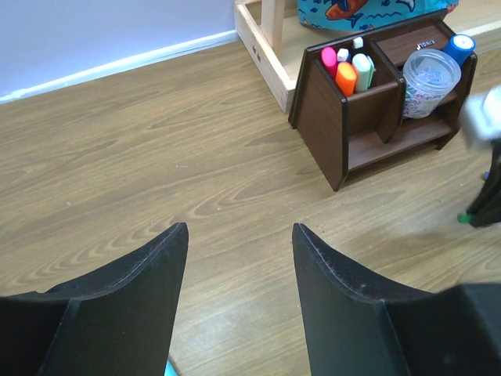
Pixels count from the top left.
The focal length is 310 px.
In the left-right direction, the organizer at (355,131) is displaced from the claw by 14.2 centimeters right.
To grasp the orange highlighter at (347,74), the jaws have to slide right.
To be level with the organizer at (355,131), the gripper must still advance 23.8 centimeters.
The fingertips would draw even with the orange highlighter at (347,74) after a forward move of 21.9 centimeters.
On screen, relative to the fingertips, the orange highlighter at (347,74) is higher.
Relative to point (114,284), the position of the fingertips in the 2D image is higher.
